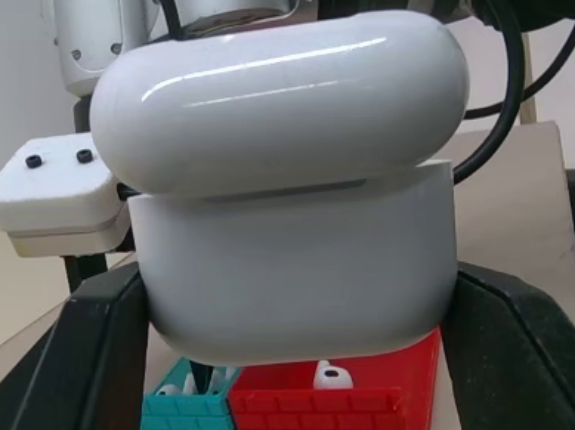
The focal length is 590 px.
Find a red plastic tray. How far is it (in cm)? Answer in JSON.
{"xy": [373, 426], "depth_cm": 21.0}
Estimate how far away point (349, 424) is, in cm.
21.4
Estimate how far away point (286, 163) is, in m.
0.076
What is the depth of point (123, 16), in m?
0.251
